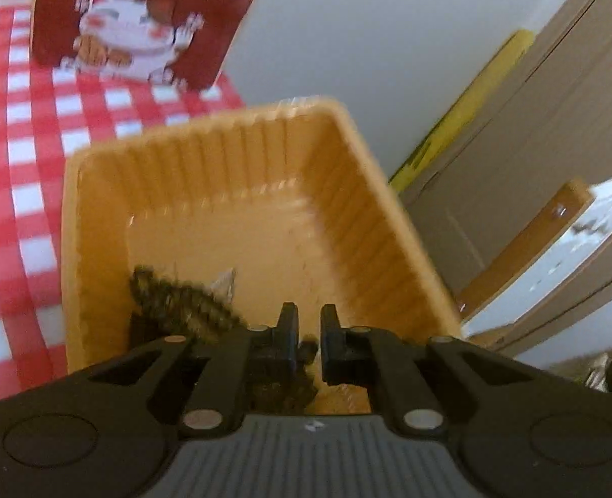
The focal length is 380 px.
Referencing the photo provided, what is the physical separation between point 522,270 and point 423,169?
3.975ft

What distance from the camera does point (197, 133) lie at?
9.83 inches

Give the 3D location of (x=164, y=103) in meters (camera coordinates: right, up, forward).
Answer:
(-0.155, 0.155, 0.366)

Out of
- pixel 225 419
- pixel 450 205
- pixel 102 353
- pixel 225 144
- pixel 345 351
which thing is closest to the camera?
pixel 225 419

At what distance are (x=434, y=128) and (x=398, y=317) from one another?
1.449 metres

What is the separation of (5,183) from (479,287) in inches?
22.78

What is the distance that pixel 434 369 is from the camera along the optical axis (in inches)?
3.32

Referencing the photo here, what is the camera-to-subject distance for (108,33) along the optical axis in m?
0.305

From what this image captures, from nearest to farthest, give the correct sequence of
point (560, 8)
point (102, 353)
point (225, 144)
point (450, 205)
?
point (102, 353) < point (225, 144) < point (560, 8) < point (450, 205)

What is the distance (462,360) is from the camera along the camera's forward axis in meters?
0.082

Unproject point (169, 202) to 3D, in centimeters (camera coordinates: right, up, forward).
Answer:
(-10.9, 3.6, 28.5)

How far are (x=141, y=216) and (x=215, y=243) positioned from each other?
0.211 ft

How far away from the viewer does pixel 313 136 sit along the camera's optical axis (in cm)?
28.9

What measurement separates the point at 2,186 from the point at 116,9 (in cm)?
20.9

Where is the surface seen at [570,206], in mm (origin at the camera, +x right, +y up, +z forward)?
(327, 46, 380)

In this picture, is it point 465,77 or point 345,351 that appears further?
point 465,77

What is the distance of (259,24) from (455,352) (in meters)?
0.745

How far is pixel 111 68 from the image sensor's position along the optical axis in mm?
338

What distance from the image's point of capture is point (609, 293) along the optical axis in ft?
3.544

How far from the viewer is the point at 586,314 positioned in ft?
3.851

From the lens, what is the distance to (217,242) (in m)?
0.288

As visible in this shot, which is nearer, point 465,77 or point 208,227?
point 208,227

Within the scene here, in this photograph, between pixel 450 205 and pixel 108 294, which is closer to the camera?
pixel 108 294
